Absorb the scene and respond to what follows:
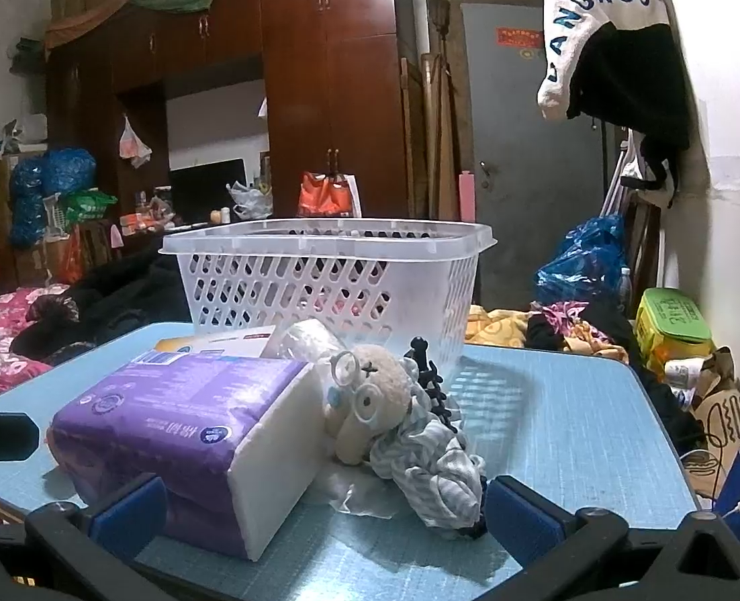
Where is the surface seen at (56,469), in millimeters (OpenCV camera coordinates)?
(-214, 111, 281)

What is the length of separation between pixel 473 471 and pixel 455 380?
0.20 metres

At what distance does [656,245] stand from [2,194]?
3849 millimetres

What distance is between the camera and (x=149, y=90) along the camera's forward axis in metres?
3.00

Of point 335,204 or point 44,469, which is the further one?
point 335,204

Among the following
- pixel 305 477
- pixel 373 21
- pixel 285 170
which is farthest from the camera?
pixel 285 170

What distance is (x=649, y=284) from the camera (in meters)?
1.55

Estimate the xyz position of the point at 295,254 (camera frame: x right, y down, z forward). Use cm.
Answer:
(-5.5, -3.4, 37.1)

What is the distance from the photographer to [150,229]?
3.02 metres

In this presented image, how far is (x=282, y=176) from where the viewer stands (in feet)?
8.91

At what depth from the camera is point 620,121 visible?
1.22 metres

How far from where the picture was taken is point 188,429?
0.667 ft

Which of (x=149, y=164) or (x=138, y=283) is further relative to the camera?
(x=149, y=164)

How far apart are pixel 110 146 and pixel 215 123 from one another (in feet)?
2.44

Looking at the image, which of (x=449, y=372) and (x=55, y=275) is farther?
(x=55, y=275)

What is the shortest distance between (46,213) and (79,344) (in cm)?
220.7

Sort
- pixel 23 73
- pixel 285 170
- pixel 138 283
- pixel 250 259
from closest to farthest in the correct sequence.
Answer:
pixel 250 259 < pixel 138 283 < pixel 285 170 < pixel 23 73

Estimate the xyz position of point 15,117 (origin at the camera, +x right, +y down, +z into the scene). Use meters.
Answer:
(-2.739, -1.565, 3.073)

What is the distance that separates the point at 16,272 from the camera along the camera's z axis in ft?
9.54

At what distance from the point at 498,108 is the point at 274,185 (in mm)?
1329

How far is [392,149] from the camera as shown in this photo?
99.35 inches

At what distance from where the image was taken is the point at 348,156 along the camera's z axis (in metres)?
2.59

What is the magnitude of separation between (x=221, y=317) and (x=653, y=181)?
136.2 cm
